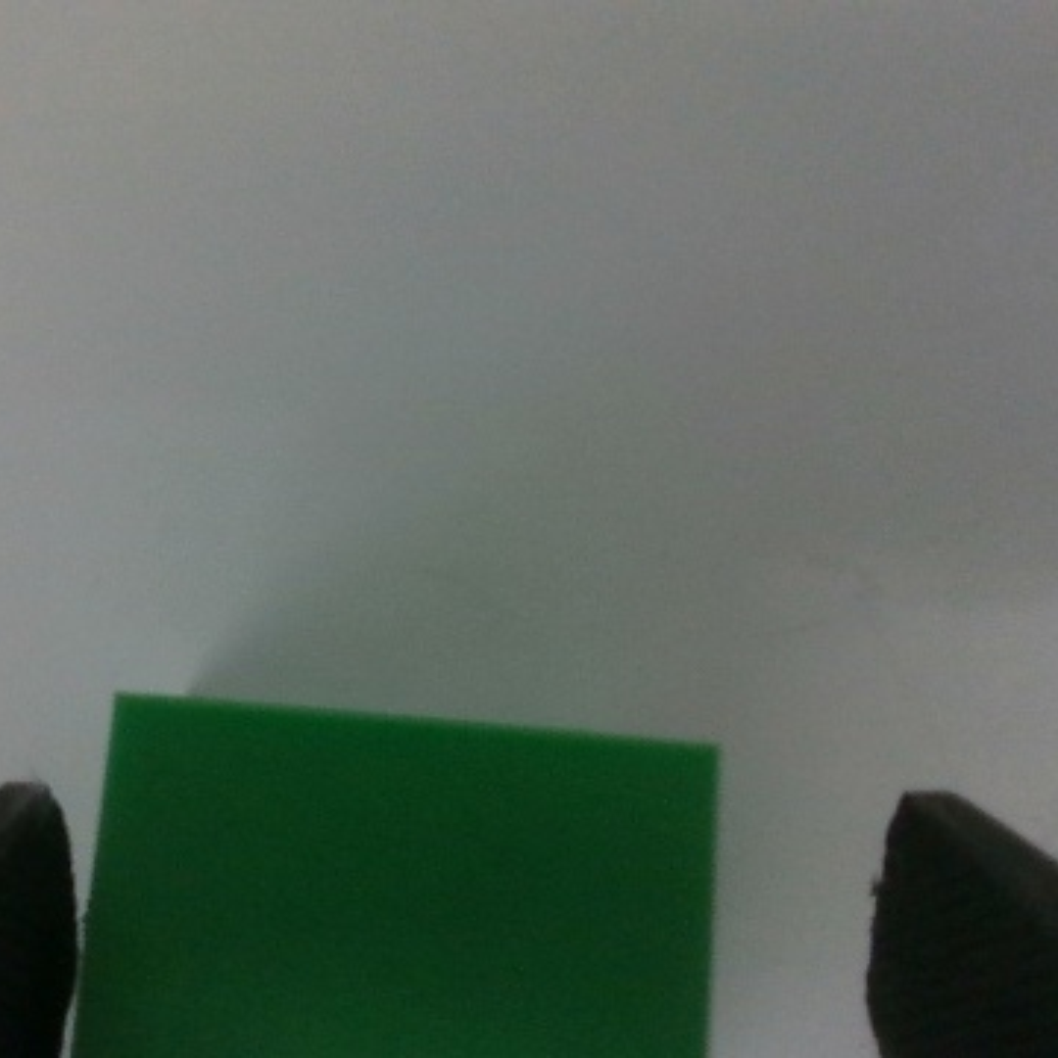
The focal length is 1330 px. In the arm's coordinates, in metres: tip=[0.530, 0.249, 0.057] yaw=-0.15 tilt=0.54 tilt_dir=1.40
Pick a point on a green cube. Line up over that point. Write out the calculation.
Green cube: pixel (407, 886)
Where the gripper would land: (480, 881)
Gap right in the picture ≈ -0.007 m
Gap up in the picture ≈ 0.000 m
Picture right, in the arm's axes = (cos(yaw), sin(yaw)) = (cos(-0.15), sin(-0.15)) = (0.989, -0.149)
Picture up, in the arm's axes = (-sin(yaw), cos(yaw)) = (0.149, 0.989)
Move = gap right · picture right + gap up · picture up = -0.007 · (0.989, -0.149) + 0.000 · (0.149, 0.989) = (-0.007, 0.001) m
New position = tip + move = (0.530, 0.249) + (-0.007, 0.001) = (0.523, 0.250) m
Distance to move = √((-0.007)² + 0.001²) = 0.007 m
Lined up before the move (within 0.02 m)? 0.007 < 0.02, so yes
